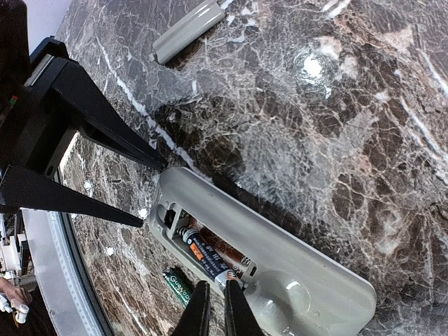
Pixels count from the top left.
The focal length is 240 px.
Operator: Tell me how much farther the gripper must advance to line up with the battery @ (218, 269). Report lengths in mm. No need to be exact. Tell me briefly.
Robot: Approximately 11 mm.
